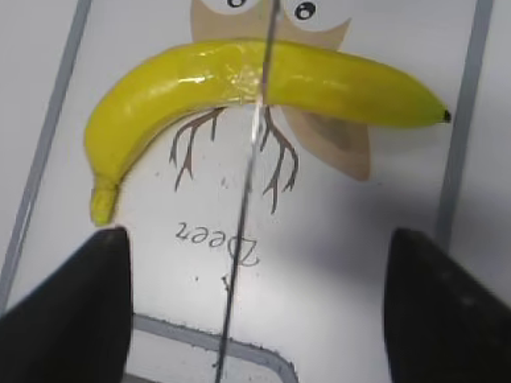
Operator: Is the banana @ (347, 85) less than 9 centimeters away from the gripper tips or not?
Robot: no
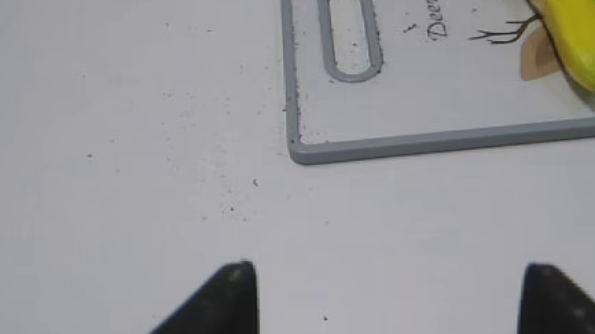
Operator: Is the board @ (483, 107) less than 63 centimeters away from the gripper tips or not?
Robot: yes
